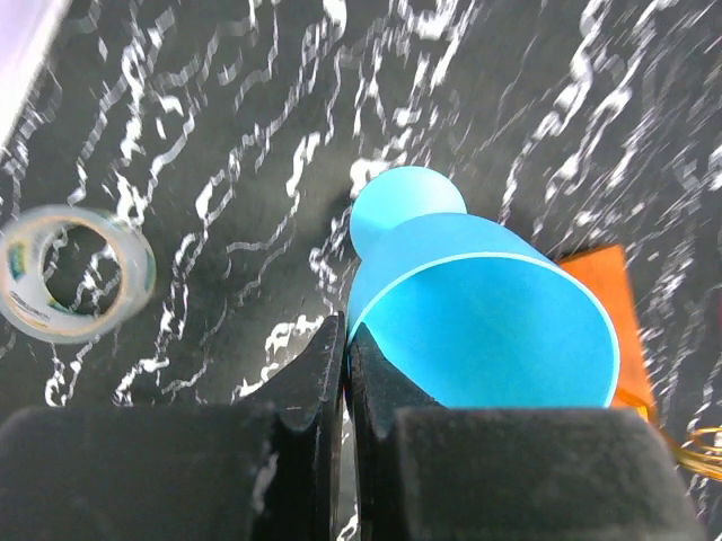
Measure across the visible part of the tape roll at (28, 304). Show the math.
Actual size ≈ 9.2 cm
Edge pixels: (77, 207), (77, 342)
Size in the image = 342 − 207 = 135 px
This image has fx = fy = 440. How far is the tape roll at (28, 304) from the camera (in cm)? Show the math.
Depth = focal length × actual size / size in the image = 440 × 9.2 / 135 = 30.0 cm
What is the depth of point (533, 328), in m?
0.160
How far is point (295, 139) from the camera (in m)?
0.356
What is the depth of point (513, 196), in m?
0.387
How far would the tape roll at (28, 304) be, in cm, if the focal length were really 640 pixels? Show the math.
Depth = focal length × actual size / size in the image = 640 × 9.2 / 135 = 43.6 cm
